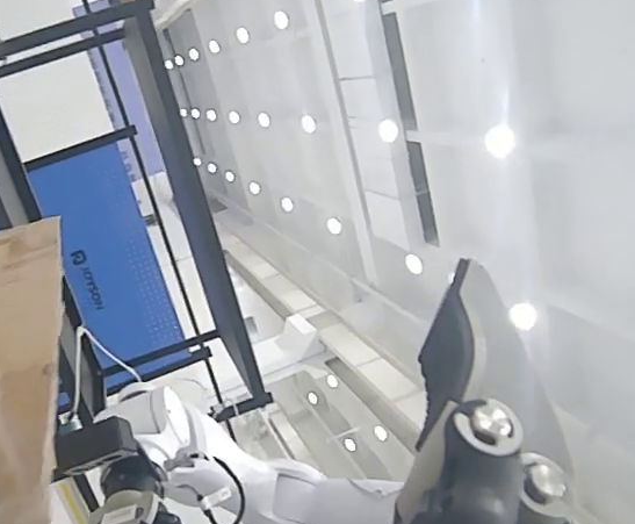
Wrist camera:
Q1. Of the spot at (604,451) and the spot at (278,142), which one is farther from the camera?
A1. The spot at (278,142).

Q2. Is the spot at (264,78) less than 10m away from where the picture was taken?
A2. Yes.

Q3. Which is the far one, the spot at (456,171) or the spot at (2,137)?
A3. The spot at (456,171).

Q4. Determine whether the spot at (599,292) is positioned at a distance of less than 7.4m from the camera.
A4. Yes.

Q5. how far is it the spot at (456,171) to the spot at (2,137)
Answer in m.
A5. 4.91m.

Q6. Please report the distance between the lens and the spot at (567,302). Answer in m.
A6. 5.30m.

